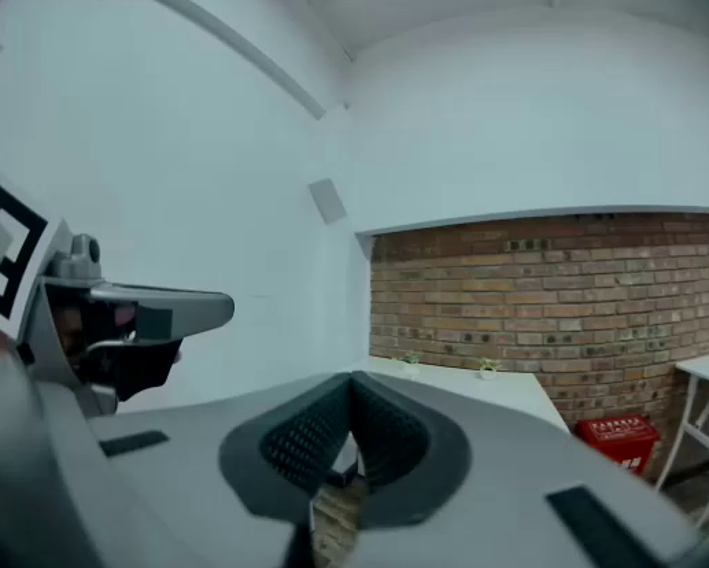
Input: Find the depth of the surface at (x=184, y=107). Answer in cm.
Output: About 44.3 centimeters.
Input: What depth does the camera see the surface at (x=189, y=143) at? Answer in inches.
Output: About 19.3 inches.
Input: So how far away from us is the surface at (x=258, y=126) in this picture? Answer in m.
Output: About 0.706 meters.
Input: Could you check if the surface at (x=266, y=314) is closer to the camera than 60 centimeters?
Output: No.
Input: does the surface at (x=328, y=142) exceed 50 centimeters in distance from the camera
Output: Yes.
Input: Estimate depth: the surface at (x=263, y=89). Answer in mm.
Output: About 702 millimeters.
